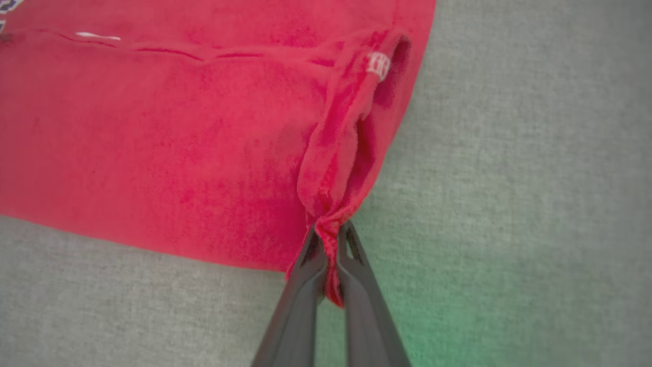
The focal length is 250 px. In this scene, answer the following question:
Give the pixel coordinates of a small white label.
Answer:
(377, 64)

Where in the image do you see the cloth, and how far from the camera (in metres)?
(178,142), 0.105 metres

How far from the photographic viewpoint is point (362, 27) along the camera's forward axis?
0.349ft

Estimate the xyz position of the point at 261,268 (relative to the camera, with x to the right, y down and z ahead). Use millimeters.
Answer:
(-25, 34, 99)

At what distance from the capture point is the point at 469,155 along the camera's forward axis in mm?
103

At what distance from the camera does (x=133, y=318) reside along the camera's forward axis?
0.344 feet

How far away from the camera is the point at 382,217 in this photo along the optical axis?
0.102 m

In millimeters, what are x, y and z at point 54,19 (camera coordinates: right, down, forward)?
(-141, -85, 119)

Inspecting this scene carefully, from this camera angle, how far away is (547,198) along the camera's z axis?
0.320 feet

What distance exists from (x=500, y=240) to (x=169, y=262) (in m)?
0.137

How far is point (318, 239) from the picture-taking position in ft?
0.281

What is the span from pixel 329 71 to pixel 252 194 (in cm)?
5.9

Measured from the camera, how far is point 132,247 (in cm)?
10.8

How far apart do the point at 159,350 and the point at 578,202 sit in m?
0.184

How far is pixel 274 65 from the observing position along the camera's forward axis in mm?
105
